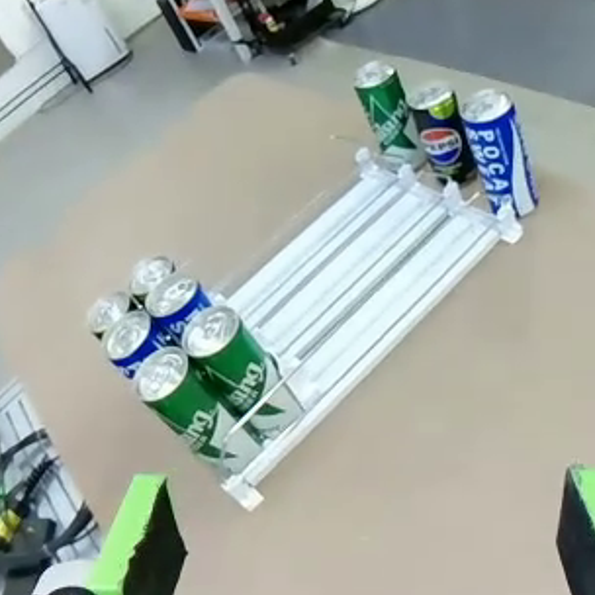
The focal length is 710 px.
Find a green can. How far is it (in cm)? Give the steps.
Location: (380, 96)
Opposite edges: (368, 62), (408, 162)
Apparent span = √((408 − 368)² + (162 − 62)²) = 108 px
Real span ≈ 12.8 cm
Distance = focal length × real span ÷ apparent span = 710 × 12.8 ÷ 108 = 84.1 cm
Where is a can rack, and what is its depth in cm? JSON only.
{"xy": [337, 294], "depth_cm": 73.3}
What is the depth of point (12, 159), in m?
3.63
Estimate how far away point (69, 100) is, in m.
3.88
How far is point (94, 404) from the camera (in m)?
0.76
